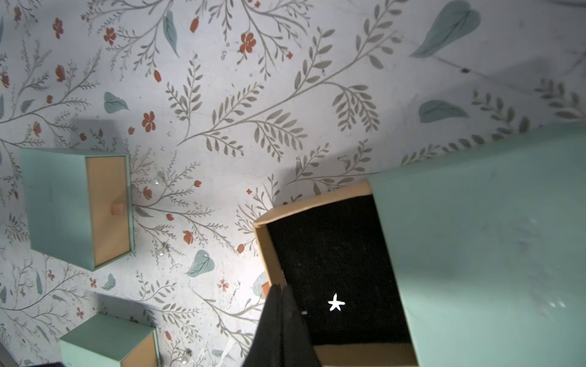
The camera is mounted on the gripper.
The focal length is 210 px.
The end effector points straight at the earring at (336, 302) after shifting 0.03m right and 0.03m down.
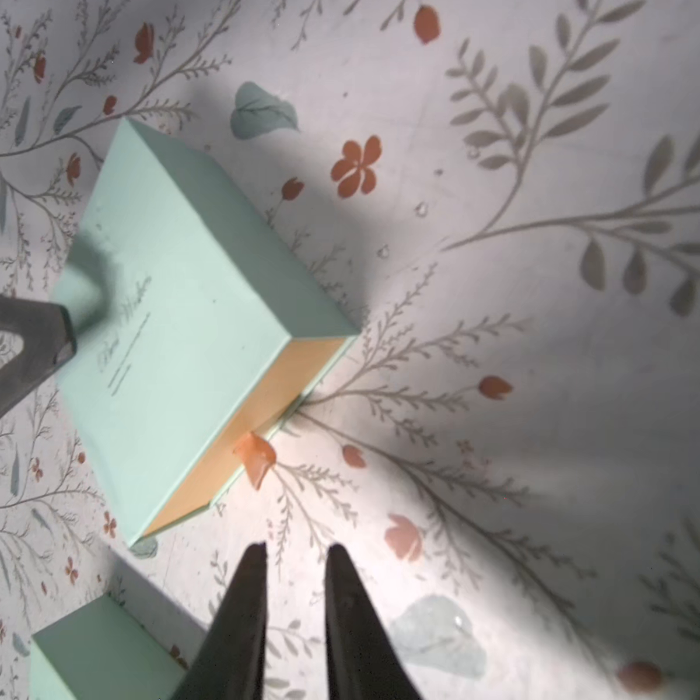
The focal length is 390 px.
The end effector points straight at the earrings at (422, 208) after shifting 0.03m right and 0.07m up.
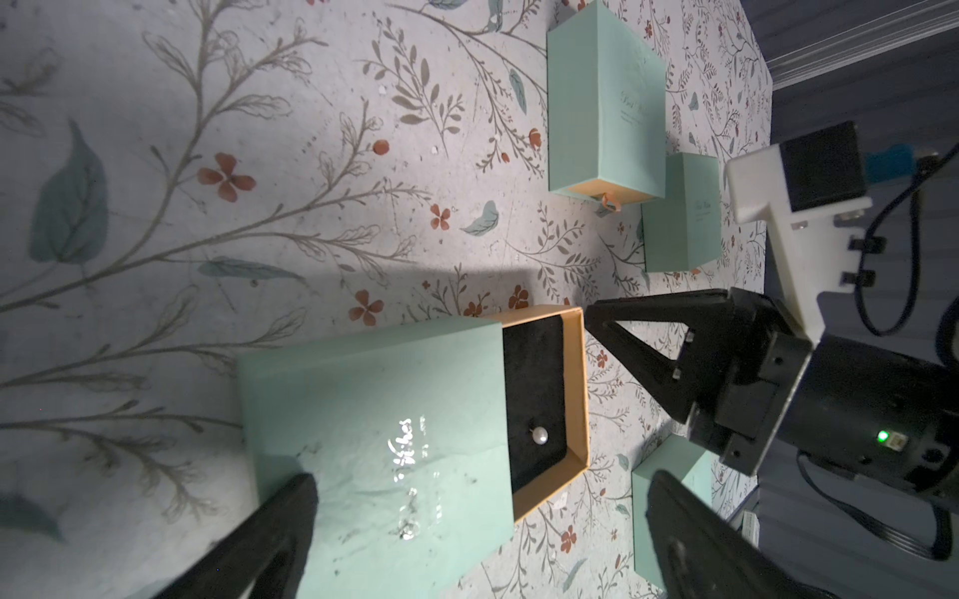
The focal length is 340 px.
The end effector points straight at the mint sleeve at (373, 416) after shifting 0.03m left and 0.01m up.
